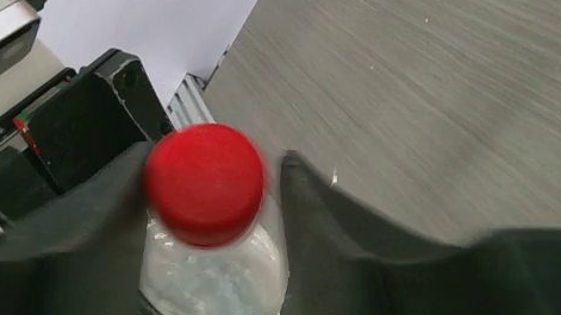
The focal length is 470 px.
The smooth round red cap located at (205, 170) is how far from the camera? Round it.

0.13 m

